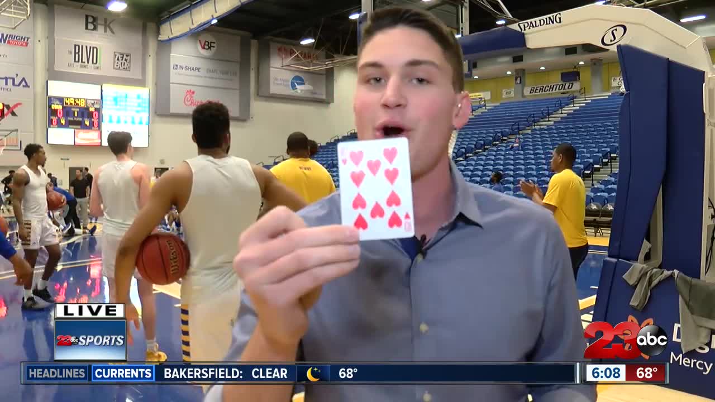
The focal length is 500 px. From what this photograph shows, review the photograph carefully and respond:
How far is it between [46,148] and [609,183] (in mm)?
15242

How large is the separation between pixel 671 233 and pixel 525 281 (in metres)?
3.11

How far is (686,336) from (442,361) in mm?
3019

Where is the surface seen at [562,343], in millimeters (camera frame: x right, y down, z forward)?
(465, 324, 1140)

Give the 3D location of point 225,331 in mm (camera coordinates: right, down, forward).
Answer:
(-665, 660, 2525)

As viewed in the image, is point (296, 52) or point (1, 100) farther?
point (296, 52)

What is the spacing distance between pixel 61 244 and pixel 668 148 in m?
10.0

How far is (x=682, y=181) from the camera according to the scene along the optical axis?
3.52 metres

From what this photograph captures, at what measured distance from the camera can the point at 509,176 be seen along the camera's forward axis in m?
12.3

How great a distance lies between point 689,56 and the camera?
11.9 ft

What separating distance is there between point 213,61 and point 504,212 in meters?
18.6

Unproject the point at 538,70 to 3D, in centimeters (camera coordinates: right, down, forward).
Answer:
(870, -629, 2406)

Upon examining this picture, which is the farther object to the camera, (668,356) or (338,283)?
(668,356)

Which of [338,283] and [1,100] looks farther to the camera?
[1,100]

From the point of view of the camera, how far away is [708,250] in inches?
137

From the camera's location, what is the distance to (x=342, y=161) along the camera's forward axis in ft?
3.04

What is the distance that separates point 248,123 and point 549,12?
1141cm

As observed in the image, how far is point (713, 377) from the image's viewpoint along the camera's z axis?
3.18m

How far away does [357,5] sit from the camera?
53.4 feet

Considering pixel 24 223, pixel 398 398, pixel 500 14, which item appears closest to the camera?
pixel 398 398

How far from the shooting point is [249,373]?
914mm

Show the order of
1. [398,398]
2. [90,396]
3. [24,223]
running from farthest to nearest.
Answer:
[24,223]
[90,396]
[398,398]

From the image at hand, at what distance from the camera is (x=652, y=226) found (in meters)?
3.79
